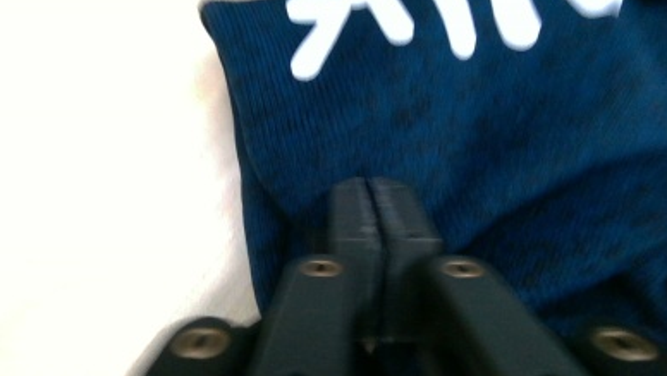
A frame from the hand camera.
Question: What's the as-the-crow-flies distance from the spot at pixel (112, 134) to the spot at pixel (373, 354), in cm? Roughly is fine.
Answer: Approx. 13 centimetres.

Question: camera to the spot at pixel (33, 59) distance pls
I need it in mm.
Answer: Approx. 156 millimetres.

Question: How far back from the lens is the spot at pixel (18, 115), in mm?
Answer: Approx. 146 millimetres.

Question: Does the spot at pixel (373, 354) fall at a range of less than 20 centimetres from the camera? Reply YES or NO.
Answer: YES.

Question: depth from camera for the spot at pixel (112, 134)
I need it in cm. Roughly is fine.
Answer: Approx. 15 centimetres.

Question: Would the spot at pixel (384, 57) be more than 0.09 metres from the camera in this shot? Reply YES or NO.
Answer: YES.

